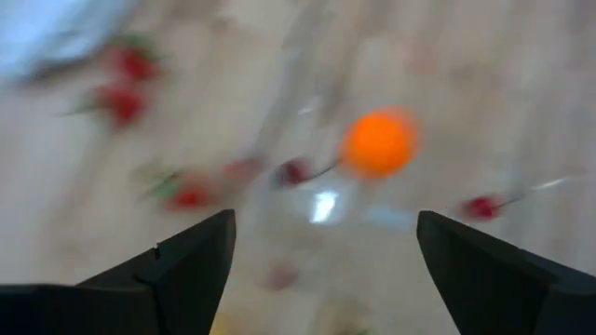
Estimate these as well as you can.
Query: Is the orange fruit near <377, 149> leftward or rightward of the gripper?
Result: Right!
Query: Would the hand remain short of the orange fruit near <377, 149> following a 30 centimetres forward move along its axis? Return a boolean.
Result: false
